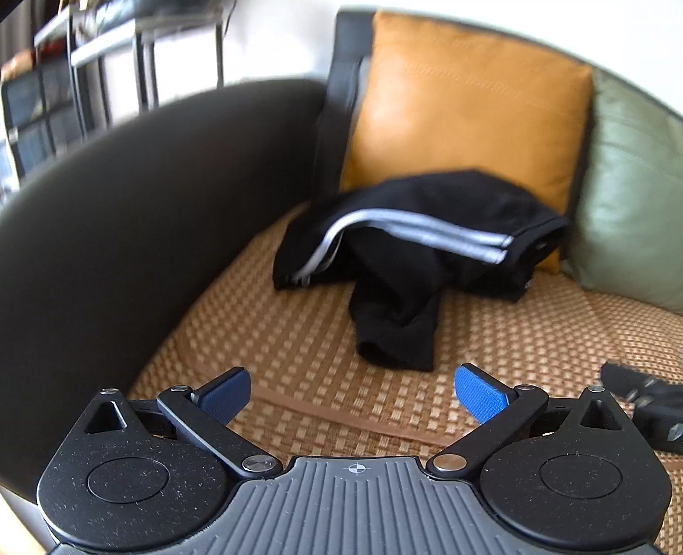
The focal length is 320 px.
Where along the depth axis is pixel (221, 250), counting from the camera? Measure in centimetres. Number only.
45.8
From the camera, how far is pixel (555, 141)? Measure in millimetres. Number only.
409
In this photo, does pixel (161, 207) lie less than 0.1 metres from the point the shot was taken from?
No.
